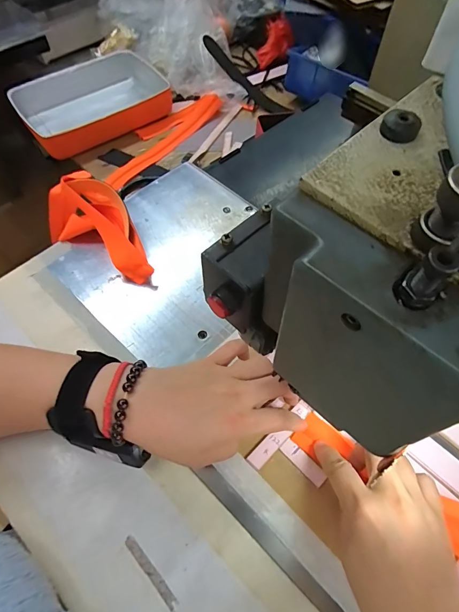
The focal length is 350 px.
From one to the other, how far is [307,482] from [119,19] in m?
1.024

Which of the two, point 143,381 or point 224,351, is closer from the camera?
point 143,381

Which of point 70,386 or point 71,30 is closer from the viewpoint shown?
point 70,386

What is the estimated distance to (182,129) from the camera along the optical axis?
712mm

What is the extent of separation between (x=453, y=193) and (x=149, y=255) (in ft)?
1.214

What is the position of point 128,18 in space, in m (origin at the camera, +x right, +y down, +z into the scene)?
(-0.225, -0.633, 0.855)

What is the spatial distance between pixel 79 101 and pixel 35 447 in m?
0.708

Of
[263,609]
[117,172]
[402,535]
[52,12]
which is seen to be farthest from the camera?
[52,12]

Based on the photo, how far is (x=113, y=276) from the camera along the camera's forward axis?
0.415m

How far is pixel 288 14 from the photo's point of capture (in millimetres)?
762

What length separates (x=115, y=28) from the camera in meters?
0.821

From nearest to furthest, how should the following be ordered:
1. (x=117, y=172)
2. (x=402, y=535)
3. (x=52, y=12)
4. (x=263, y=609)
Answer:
(x=402, y=535) → (x=263, y=609) → (x=117, y=172) → (x=52, y=12)

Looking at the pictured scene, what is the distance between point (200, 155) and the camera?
67.4cm

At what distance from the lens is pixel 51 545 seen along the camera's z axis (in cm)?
26.8

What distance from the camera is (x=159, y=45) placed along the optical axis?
0.751 meters

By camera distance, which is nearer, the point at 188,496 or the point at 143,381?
the point at 143,381

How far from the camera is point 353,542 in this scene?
0.219 metres

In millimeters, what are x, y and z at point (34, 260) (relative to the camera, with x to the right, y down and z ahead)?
(-232, -51, 428)

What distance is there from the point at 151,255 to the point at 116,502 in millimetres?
275

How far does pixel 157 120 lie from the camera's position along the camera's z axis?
721 millimetres

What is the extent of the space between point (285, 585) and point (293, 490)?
2.74 inches

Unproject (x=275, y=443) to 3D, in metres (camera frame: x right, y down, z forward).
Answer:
(0.042, 0.128, 0.310)

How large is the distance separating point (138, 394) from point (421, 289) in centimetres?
19.4
